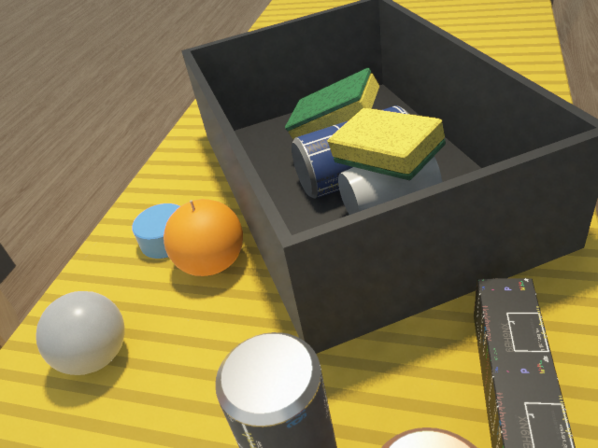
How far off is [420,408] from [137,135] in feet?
8.199

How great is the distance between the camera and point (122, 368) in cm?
44.8

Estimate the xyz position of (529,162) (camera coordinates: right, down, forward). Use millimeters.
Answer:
(163, -43, 384)

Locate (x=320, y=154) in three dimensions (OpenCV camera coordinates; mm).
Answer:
(21, -68, 533)

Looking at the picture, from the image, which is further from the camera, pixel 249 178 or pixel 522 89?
pixel 522 89

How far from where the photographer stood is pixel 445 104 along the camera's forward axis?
601mm

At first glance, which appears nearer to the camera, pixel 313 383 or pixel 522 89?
pixel 313 383

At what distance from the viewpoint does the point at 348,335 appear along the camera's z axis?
1.414 ft

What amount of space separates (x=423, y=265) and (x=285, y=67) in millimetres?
372

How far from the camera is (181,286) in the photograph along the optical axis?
0.510 metres

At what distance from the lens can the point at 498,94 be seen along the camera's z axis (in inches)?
19.77

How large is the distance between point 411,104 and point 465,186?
0.331 m

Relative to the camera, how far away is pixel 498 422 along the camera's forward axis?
32.5 centimetres

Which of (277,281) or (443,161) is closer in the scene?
(277,281)

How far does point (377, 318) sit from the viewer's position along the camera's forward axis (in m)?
0.431

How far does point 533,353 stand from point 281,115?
18.41 inches

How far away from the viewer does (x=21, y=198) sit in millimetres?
2381

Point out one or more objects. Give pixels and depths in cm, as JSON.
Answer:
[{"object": "sponge", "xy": [334, 104], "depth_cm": 56.6}, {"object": "ball", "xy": [80, 332], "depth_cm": 40.9}]
